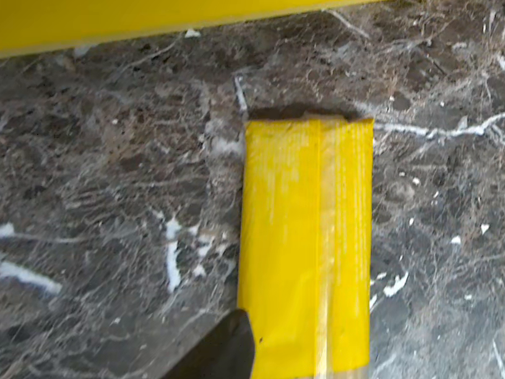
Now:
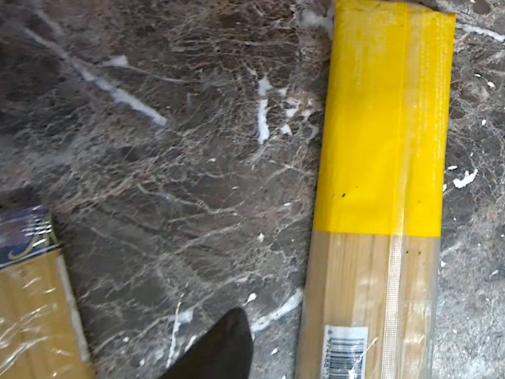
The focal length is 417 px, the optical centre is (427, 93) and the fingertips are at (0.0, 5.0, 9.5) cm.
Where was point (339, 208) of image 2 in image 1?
[257, 355]
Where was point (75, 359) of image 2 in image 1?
out of view
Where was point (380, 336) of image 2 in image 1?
out of view
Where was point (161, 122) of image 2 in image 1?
[55, 290]
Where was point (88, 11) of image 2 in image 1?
out of view
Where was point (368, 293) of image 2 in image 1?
out of view
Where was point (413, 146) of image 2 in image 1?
[333, 272]
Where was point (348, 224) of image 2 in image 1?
[267, 371]
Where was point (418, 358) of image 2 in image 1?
out of view
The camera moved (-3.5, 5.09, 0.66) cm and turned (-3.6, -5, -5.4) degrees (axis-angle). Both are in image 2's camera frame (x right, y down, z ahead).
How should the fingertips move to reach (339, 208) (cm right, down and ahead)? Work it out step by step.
Match in image 1: (257, 355)
Lens distortion: small, but non-square pixels can throw off triangulation
Estimated depth: about 24.2 cm
Right of the camera: about -5.1 cm
Down from the camera: about 6.3 cm
From the fingertips = (right, down, depth) - fingertips = (-5.1, 6.3, 24.2) - (0.0, 5.0, 9.5) = (-5.1, 1.3, 14.7) cm
Between the fingers? no
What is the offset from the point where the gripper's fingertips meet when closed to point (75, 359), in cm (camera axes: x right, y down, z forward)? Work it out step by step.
Match in image 1: out of view, so can't triangulate
Estimated depth: about 19.8 cm
Right of the camera: about -16.7 cm
Down from the camera: about 11.9 cm
From the fingertips = (right, down, depth) - fingertips = (-16.7, 11.9, 19.8) - (0.0, 5.0, 9.5) = (-16.7, 6.9, 10.3) cm
Between the fingers? no
